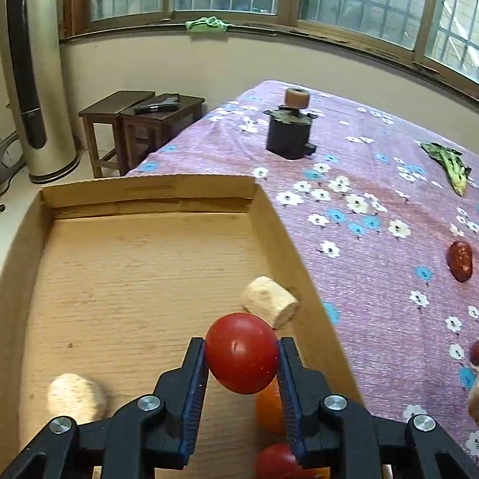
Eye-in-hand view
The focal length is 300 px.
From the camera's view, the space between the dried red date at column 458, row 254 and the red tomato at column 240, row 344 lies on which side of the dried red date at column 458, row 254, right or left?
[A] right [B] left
B
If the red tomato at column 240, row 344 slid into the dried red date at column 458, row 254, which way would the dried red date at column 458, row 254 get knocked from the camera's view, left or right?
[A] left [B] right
B
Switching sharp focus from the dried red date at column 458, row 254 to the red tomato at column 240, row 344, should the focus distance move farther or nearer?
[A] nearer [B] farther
A
